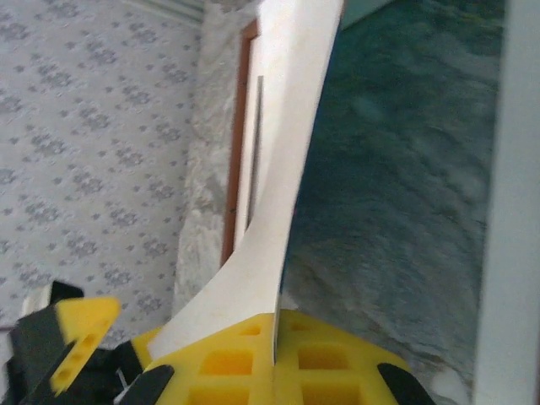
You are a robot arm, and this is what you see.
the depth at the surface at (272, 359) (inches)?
Roughly 2.6 inches from the viewpoint.
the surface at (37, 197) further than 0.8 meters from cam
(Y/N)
N
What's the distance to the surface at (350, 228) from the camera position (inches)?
Around 9.5 inches.
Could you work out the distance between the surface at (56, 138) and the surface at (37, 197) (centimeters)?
It comes to 10.5 centimeters.
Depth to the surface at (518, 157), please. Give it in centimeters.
15.1 centimeters or so.
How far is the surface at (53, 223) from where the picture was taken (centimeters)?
I'd estimate 56.7 centimeters.
